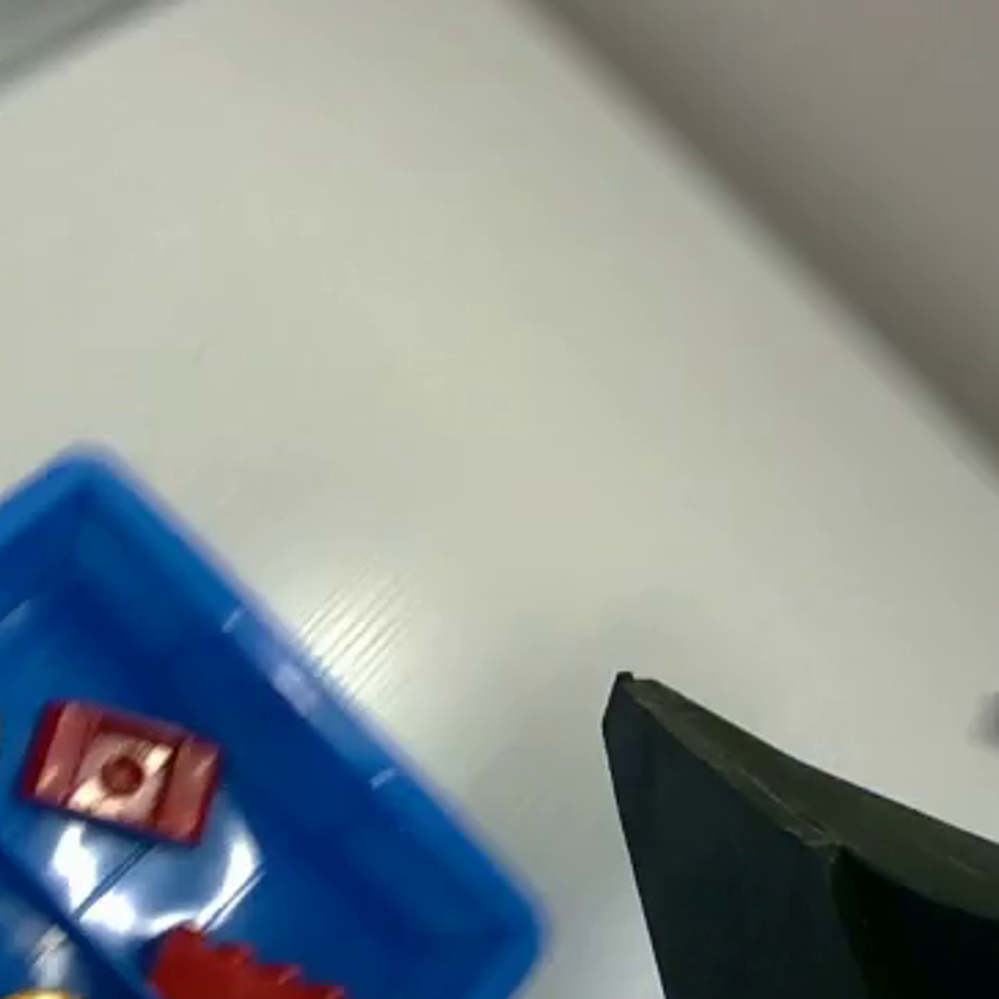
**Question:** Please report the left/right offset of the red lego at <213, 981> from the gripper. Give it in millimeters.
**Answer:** left by 31 mm

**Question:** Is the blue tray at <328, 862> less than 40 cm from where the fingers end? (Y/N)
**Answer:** Y

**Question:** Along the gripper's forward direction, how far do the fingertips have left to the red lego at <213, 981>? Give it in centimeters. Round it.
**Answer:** roughly 3 cm

